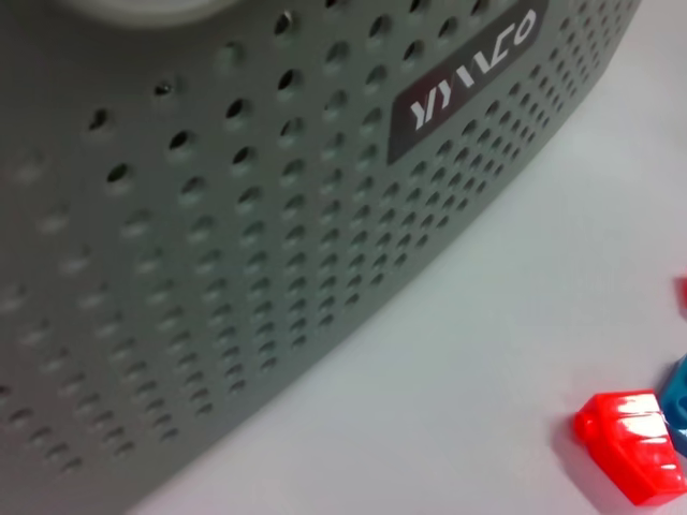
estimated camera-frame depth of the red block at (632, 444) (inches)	7.7
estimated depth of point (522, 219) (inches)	10.2
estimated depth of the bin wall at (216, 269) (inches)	5.0
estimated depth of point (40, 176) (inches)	3.3
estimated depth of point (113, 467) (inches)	6.1
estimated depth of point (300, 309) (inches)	6.6
